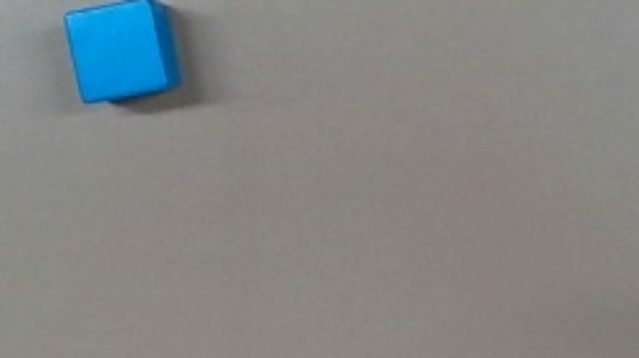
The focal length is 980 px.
Should the blue block at (122, 46) be moved right or left so that it lands in the horizontal middle of the photo? Answer: right
Can you tell me if the blue block at (122, 46) is narrow enough for a gripper that opens to 10 cm? Answer: yes
